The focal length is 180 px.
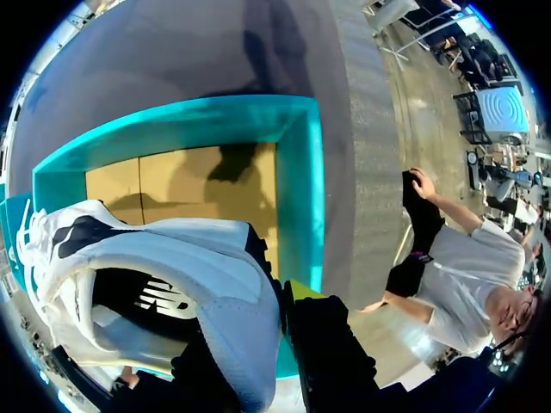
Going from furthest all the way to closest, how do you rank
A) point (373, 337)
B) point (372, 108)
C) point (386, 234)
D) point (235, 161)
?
point (373, 337) → point (386, 234) → point (372, 108) → point (235, 161)

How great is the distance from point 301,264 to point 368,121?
273mm

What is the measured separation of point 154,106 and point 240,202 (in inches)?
8.38

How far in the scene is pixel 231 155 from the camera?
23.6cm

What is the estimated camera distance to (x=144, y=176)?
0.219 m

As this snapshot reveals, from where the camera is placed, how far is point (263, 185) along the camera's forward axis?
0.821 feet

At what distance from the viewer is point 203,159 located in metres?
0.231

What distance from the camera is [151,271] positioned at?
65 millimetres

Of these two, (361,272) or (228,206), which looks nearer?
(228,206)

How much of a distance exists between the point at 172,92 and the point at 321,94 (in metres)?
0.237

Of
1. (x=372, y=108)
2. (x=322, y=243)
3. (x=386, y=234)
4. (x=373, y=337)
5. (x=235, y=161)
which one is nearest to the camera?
(x=322, y=243)

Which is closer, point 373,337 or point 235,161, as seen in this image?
point 235,161

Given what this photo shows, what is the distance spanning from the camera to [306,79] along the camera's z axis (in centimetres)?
23.5

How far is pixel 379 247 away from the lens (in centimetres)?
30.6

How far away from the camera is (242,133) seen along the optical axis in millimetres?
187

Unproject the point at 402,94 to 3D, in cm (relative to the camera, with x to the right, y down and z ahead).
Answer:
(115.5, -105.1, 107.6)

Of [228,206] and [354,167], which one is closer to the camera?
[228,206]

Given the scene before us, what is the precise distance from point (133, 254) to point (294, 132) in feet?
0.486

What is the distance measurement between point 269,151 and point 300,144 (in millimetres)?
115

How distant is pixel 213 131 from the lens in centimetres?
16.6

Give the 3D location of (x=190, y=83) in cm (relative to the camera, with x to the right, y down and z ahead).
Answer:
(-12.9, -19.8, 20.8)

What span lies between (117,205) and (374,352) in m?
2.761

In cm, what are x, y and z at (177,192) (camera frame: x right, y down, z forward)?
(-13.7, -2.6, 23.2)
